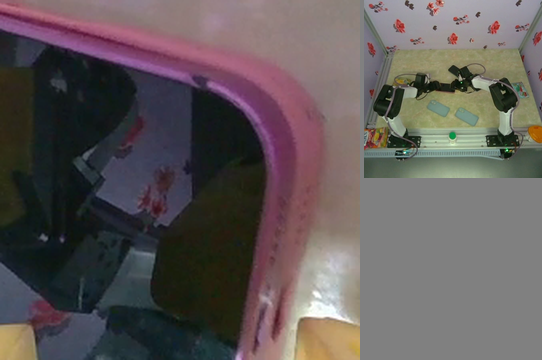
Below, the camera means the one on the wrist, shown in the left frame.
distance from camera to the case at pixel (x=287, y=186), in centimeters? Looks like 8.3 centimeters.
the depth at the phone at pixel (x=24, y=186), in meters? The depth is 0.109 meters.
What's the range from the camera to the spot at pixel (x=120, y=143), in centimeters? It's 9.4 centimeters away.
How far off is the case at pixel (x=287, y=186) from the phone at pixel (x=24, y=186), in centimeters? 4.8 centimeters
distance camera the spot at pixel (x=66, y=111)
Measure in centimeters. About 9.9 centimeters from the camera.
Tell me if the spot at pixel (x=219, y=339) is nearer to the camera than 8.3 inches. Yep.
